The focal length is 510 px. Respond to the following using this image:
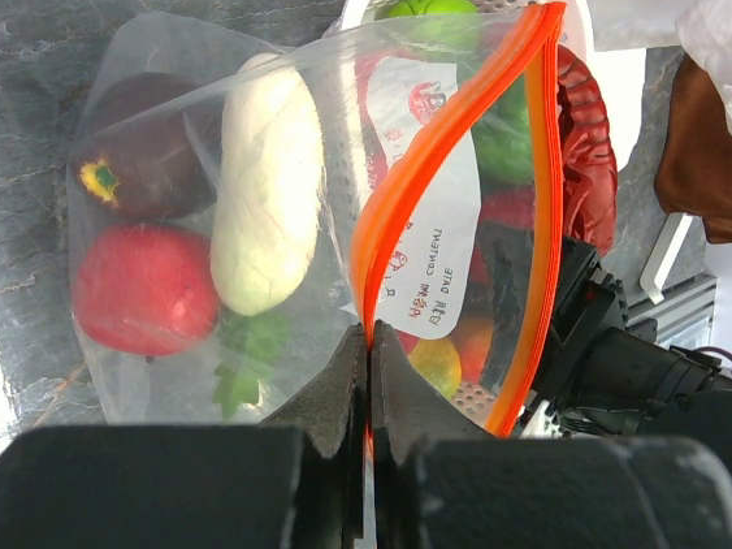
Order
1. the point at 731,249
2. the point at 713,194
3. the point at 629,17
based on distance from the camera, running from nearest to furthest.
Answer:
the point at 629,17 → the point at 713,194 → the point at 731,249

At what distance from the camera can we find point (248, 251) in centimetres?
25.6

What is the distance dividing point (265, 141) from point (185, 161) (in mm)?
50

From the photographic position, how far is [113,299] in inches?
10.50

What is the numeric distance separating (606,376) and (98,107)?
321 millimetres

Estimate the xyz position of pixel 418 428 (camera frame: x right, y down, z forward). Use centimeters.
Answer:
(0.8, 2.3, 7.8)

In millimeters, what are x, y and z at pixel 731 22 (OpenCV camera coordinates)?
(235, -162, 319)

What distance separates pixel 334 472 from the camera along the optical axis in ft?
0.143

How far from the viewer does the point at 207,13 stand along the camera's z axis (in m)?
0.317

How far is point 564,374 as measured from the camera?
27.1 cm

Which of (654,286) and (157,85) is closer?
(157,85)

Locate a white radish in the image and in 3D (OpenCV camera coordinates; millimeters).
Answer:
(264, 182), at (-48, -44, 244)

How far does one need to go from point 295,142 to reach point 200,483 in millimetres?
225

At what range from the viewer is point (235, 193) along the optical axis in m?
0.250

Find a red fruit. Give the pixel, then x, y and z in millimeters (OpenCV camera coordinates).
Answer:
(141, 288), at (-115, 7, 263)

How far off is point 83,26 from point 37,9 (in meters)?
0.022

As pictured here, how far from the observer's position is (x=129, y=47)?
29.7cm

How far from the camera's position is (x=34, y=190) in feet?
0.935

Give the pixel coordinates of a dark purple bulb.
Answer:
(141, 158)

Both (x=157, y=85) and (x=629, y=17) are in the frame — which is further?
(x=629, y=17)
